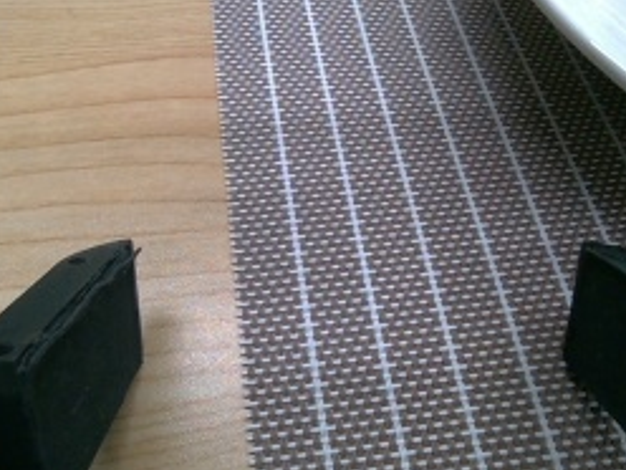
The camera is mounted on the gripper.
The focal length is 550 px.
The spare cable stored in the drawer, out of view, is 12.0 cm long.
At what distance from the camera does the striped placemat at <400, 256> appear in millimetres? Reply in plain English.
The z-distance from the camera to the striped placemat at <400, 256> is 113 millimeters.
Would you say the spot at <377, 468> or the spot at <448, 231> is farther from the camera? Reply in plain English.
When the spot at <377, 468> and the spot at <448, 231> are compared by camera distance, the farther is the spot at <448, 231>.
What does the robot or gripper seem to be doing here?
The gripper seems to be open and empty over a table, though the exact task isn't clear.
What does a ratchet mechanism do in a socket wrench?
It lets the handle swing back freely while turning the fastener in only one direction.
Is the spot at <276, 420> more than 41 millimeters from where the picture was taken? (Y/N)
Y
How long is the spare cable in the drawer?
12.0 cm
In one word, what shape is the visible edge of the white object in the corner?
Curved
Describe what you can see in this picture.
A woven brown and white mat with pale stripes lies on a light wooden surface. Two dark gripper fingers show at the lower left and right edges. Part of a smooth white object with a curved rim appears in the top right corner.
